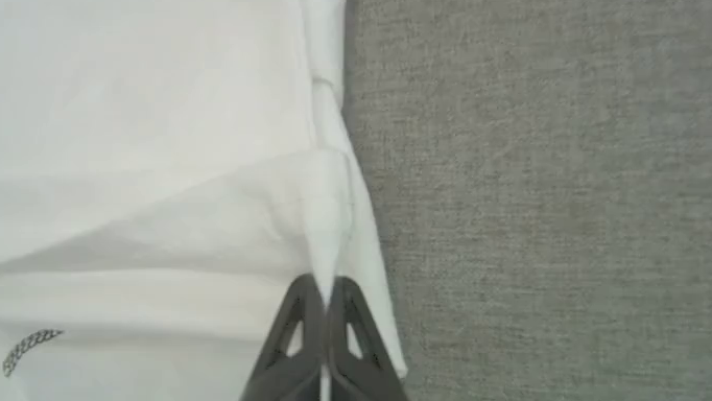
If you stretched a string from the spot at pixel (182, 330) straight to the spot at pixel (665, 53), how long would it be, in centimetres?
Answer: Roughly 12.9 cm in a straight line.
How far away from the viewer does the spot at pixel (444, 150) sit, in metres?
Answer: I'd say 0.121 m.
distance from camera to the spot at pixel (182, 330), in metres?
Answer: Roughly 0.135 m from the viewpoint.
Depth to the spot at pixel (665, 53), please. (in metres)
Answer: 0.111 m.
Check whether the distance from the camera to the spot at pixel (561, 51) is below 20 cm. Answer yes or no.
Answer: Yes
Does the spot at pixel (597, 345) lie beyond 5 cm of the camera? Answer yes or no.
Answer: Yes
